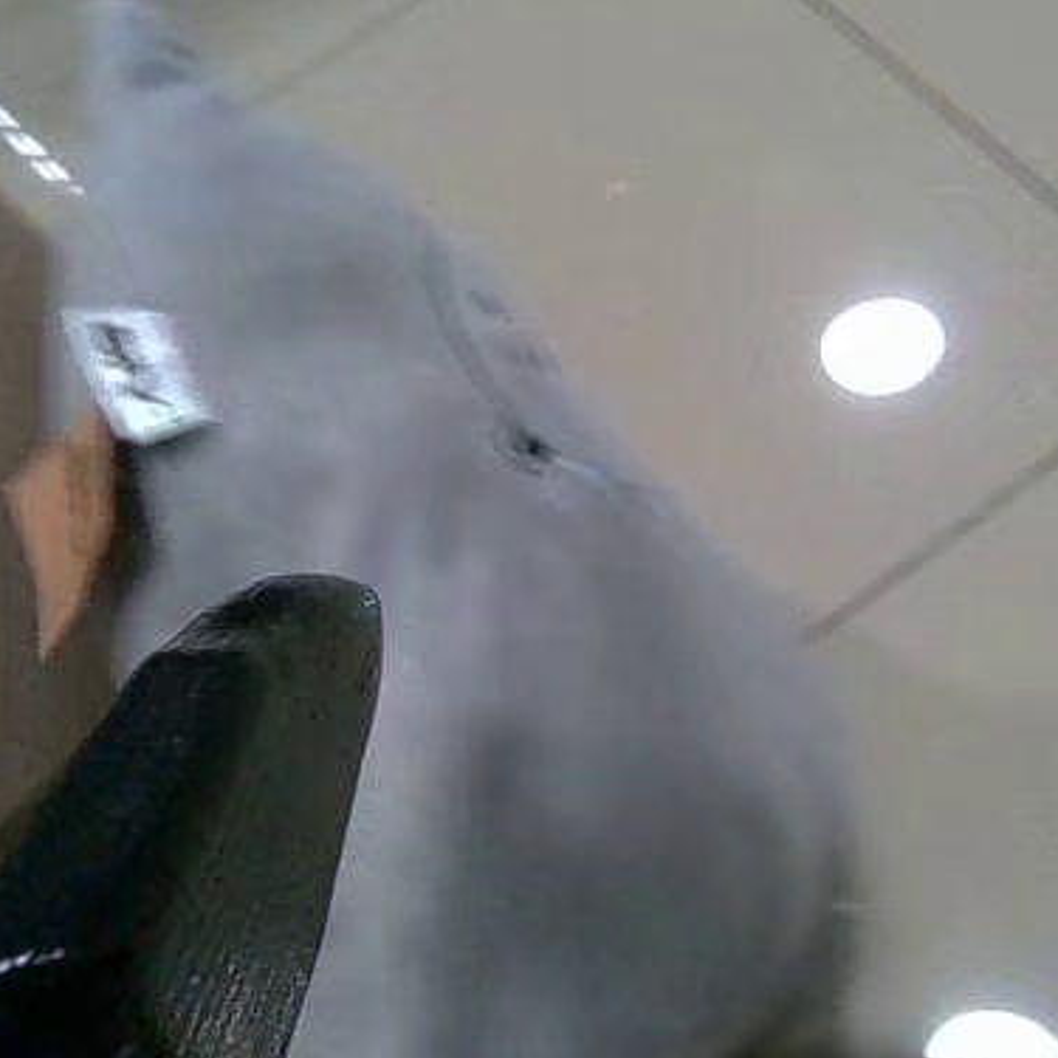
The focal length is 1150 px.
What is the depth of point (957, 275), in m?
0.608
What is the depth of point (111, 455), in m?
0.214
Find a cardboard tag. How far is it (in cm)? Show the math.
Pixel: (108, 339)
Edge pixels: (92, 387), (177, 350)
Apparent size = sqrt((177 - 92)**2 + (387 - 350)**2) = 93 px
True size ~ 1.6 cm
Depth = focal length * true size / apparent size = 1150 * 1.6 / 93 = 19.8 cm
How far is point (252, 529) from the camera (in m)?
0.190
